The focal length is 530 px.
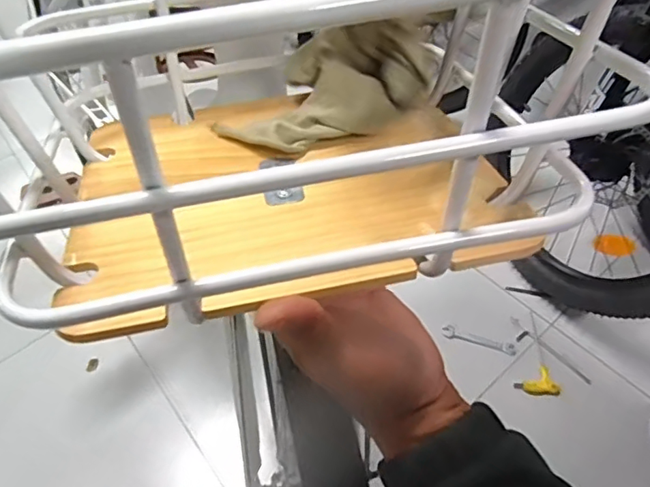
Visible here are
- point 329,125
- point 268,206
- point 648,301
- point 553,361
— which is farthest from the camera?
point 553,361

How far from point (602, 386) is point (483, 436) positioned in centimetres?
74.5

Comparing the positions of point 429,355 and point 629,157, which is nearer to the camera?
point 429,355

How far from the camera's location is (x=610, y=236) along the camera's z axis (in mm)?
943

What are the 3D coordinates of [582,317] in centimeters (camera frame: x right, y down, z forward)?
(44.9, 12.1, 101.7)

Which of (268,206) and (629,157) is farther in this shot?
(629,157)

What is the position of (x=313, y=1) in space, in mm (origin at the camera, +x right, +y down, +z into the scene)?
(-4, -69, 144)

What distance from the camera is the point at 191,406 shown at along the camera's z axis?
0.925 meters

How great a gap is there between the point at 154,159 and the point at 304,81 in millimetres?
234

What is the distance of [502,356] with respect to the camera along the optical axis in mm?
978

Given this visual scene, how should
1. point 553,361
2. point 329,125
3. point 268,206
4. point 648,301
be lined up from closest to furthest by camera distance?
1. point 268,206
2. point 329,125
3. point 648,301
4. point 553,361

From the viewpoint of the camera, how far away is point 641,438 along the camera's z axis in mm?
904

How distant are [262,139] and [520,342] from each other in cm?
78.8

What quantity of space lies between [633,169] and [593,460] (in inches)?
18.01

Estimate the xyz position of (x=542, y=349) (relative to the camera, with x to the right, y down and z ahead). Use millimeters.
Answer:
(368, 172, 989)

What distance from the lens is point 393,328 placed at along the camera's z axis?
0.330 metres

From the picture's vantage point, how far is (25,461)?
911 mm

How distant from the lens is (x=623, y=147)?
3.017ft

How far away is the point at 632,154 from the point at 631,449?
17.87 inches

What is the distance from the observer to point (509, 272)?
3.554ft

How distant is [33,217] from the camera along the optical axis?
6.65 inches

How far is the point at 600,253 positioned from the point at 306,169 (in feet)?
2.951

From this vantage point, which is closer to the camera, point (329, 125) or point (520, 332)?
point (329, 125)
